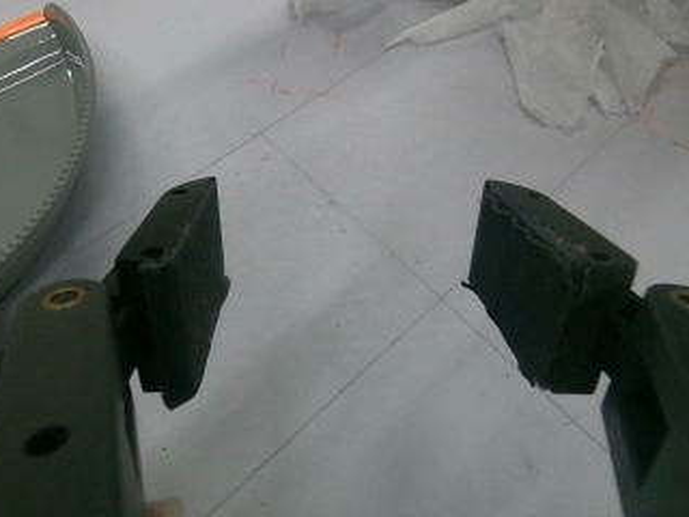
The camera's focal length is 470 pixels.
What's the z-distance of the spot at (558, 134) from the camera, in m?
I'd estimate 0.184 m.

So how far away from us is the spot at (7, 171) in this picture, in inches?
The spot at (7, 171) sits about 6.5 in away.

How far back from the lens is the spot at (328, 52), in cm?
About 20.2 cm from the camera.

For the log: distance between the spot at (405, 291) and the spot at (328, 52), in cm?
Estimated: 11.5 cm.

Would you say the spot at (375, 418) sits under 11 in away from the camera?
Yes.

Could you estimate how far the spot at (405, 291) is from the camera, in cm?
Looks like 15.1 cm.

